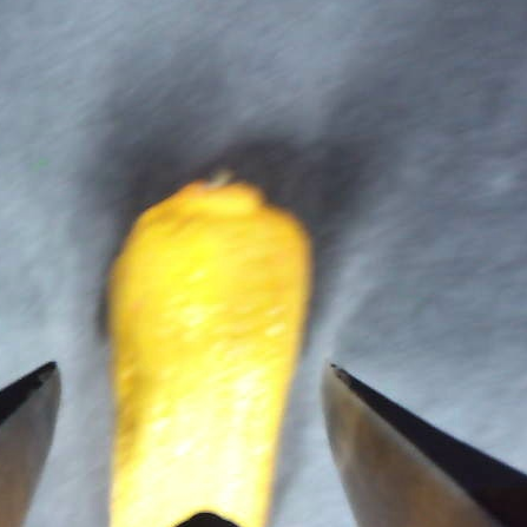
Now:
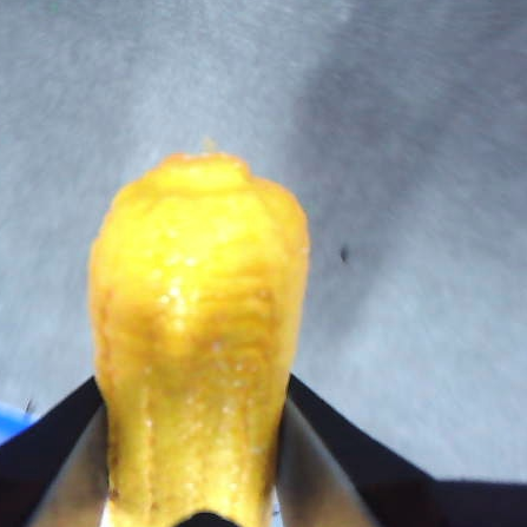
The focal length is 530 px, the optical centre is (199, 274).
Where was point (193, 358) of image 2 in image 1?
moved
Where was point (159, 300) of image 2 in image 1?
moved
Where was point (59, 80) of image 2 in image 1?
[49, 269]
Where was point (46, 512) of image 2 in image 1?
on the gripper
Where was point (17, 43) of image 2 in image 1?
out of view
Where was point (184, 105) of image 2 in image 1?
hidden
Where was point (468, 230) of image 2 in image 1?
out of view
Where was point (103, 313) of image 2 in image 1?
moved
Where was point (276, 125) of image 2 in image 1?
[384, 337]
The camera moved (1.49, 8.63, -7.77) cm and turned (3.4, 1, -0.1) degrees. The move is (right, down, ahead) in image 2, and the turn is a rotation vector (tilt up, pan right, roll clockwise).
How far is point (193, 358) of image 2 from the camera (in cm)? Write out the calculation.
Same point in image 1: it moved, so can't triangulate
Depth by eye ≈ 9.6 cm
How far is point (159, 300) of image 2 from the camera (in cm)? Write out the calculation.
Same point in image 1: it moved, so can't triangulate
Depth by eye ≈ 9.3 cm
